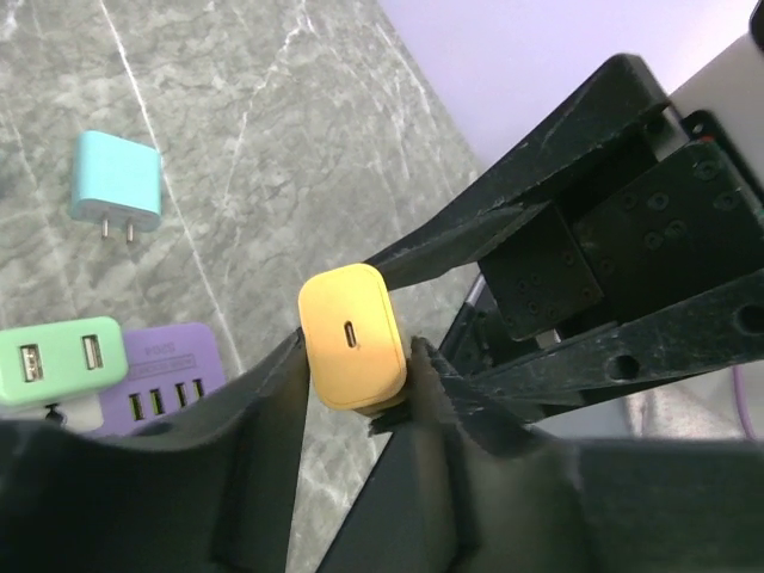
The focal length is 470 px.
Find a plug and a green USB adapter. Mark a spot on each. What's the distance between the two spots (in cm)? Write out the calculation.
Plug: at (117, 172), depth ≈ 24.9 cm
Green USB adapter: at (56, 361), depth ≈ 15.8 cm
Gap across the image ≈ 9.3 cm
Depth gap = 24.9 − 15.8 = 9.1 cm
Distance = √(gap across the image² + depth gap²) = √(9.3² + 9.1²) = 13.0 cm
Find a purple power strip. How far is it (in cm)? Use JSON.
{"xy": [176, 367], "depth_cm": 23.3}
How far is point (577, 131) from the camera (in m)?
0.142
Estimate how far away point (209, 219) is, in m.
0.313
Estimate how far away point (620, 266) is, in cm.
15.5
